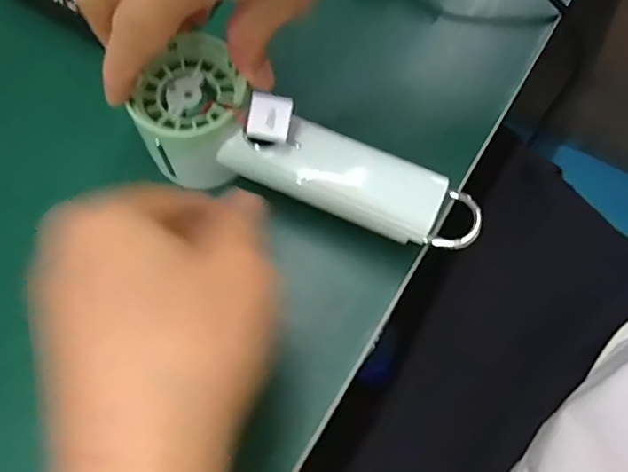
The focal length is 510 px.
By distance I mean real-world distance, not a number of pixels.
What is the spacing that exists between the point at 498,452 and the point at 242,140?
13.15 inches

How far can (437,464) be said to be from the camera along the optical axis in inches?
16.72

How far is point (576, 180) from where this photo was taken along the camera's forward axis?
125.0 cm

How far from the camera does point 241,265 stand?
17.4 centimetres

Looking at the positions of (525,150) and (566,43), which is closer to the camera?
(525,150)

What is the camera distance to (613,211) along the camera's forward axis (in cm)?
125.5

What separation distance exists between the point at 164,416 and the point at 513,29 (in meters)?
0.355

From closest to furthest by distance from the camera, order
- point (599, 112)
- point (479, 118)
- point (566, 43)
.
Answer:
point (479, 118)
point (566, 43)
point (599, 112)

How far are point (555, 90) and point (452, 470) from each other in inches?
39.09

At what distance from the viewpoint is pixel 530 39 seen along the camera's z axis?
14.52 inches

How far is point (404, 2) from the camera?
1.232ft

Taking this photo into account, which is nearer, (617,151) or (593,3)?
(593,3)

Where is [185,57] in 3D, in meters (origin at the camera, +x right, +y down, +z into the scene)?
(-0.070, -0.097, 0.276)

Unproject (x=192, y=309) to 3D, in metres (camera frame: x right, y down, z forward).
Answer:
(-0.038, 0.023, 0.161)

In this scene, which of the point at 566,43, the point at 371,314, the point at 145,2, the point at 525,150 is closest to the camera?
the point at 145,2

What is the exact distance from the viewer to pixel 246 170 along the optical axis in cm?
27.4

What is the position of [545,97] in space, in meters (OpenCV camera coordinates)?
(0.532, -0.320, 1.169)

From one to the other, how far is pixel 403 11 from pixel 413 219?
20.2 centimetres

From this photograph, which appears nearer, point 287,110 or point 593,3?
point 287,110

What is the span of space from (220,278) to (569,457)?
0.251 meters

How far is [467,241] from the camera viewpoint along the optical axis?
25.5 centimetres

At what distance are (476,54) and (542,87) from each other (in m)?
0.886

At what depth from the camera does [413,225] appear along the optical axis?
25.7cm
